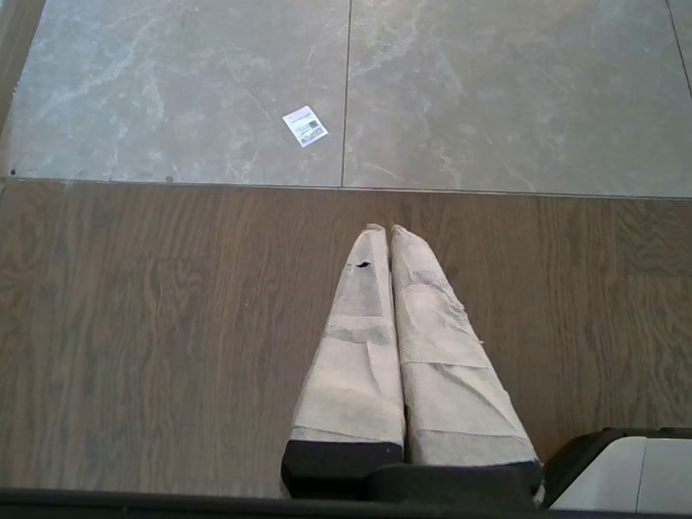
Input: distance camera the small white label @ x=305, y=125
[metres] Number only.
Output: 0.836
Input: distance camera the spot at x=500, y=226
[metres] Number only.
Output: 0.763
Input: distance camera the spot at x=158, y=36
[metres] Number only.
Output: 0.912
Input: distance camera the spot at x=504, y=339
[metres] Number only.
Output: 0.700
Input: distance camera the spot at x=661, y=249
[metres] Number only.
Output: 0.746
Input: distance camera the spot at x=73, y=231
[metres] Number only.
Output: 0.756
